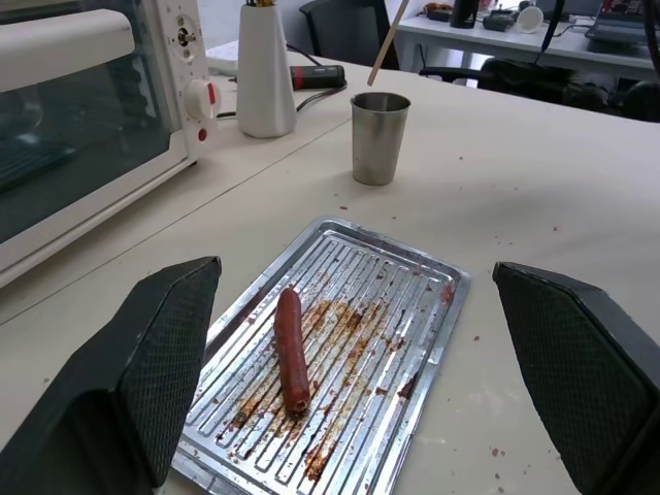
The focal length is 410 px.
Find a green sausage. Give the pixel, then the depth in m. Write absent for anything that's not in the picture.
absent
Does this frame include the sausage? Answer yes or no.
yes
